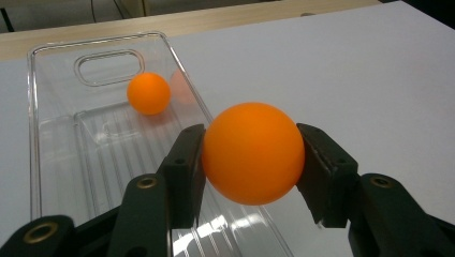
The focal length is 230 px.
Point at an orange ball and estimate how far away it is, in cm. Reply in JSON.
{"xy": [253, 150], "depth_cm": 6.7}
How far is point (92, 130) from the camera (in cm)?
22.0
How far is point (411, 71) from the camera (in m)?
0.358
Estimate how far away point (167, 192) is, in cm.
6.9
